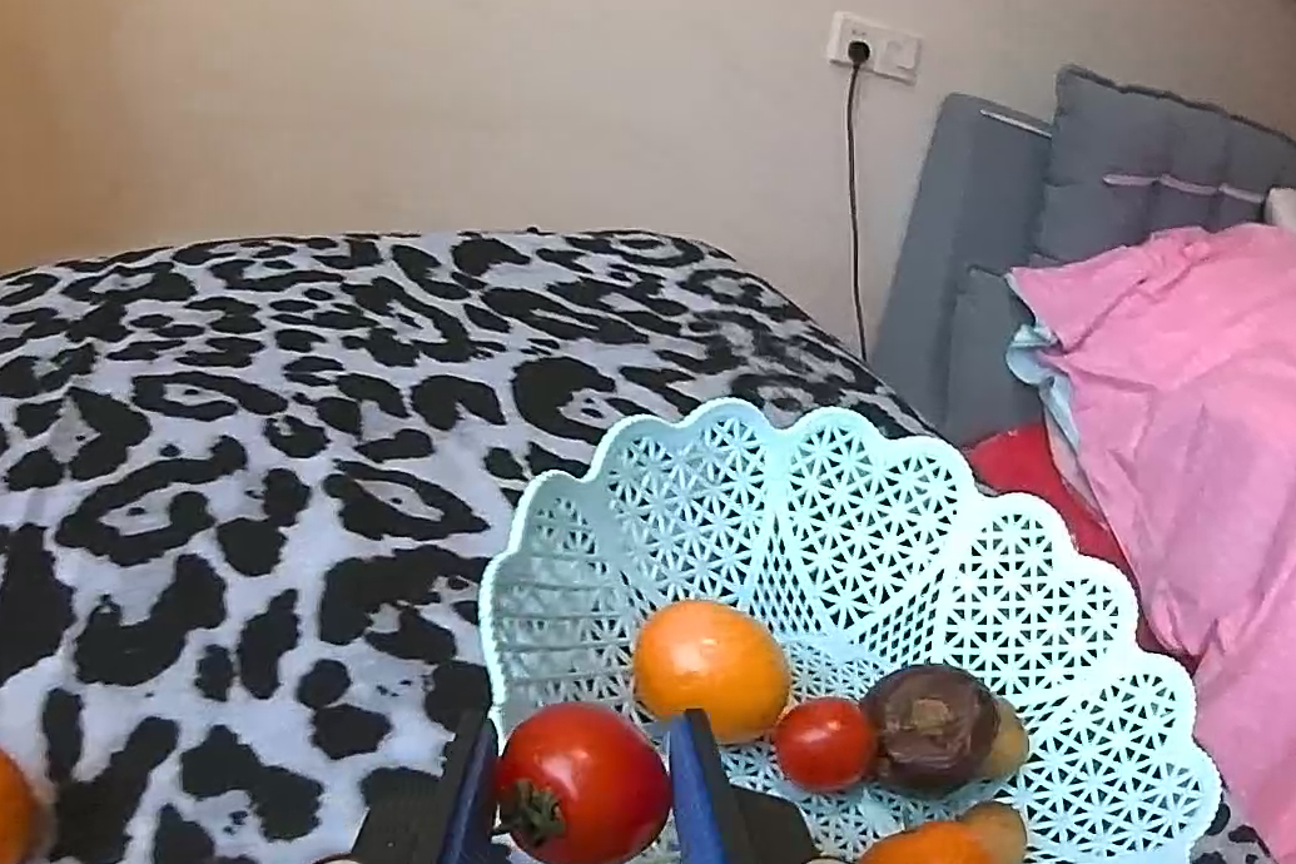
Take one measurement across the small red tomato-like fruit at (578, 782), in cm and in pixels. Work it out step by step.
True size ≈ 2.9 cm
Edge pixels: (541, 708), (618, 863)
Size in pixels = √((618 - 541)² + (863 - 708)²) = 173 px
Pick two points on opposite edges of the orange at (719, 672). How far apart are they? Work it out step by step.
True size ≈ 4.5 cm
Edge pixels: (636, 640), (786, 698)
Size in pixels = √((786 - 636)² + (698 - 640)²) = 161 px
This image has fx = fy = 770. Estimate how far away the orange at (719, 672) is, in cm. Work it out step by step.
Depth = focal length · true size / size in pixels = 770 · 4.5 / 161 = 21.5 cm
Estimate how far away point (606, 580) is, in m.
0.225
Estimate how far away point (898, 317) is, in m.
1.306
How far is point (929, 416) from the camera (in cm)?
128.3
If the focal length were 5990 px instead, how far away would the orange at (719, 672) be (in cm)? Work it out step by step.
Depth = focal length · true size / size in pixels = 5990 · 4.5 / 161 = 167.4 cm
